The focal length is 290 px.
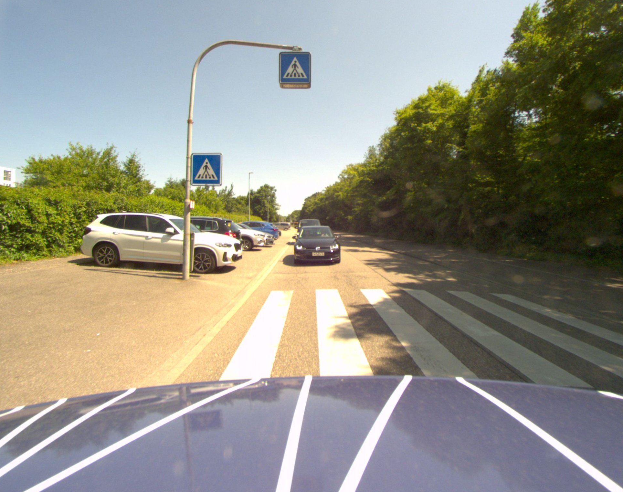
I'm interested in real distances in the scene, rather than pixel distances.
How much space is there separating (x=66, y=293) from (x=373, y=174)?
92.1 feet

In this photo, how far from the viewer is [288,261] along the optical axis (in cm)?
1291

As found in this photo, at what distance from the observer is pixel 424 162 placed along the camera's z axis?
22.7 m

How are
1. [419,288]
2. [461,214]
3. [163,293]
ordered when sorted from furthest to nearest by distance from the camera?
[461,214] → [419,288] → [163,293]

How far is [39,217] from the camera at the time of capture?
874 cm

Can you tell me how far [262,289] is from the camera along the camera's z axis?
762cm

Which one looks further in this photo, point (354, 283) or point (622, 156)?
point (622, 156)

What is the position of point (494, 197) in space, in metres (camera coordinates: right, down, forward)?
(9.76, -2.60, 15.69)

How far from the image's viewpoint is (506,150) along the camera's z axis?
1510 centimetres

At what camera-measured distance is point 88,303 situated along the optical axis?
5.65 m

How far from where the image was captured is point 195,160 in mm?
7176

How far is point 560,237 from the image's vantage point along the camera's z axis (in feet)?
43.5

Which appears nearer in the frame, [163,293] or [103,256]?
[163,293]

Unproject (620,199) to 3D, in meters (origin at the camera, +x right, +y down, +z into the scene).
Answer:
(12.02, -1.85, 11.48)

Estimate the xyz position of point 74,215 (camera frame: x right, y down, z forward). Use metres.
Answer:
(-8.27, -1.07, 10.15)

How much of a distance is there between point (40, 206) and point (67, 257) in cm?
186

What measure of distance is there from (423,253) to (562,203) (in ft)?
23.2

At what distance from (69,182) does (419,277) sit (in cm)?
1605

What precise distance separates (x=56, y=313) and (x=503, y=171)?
18778 mm

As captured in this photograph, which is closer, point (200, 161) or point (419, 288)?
point (200, 161)

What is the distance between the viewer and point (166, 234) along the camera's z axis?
9974 mm

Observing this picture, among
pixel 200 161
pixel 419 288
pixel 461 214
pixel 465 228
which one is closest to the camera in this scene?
pixel 200 161

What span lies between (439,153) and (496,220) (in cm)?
640
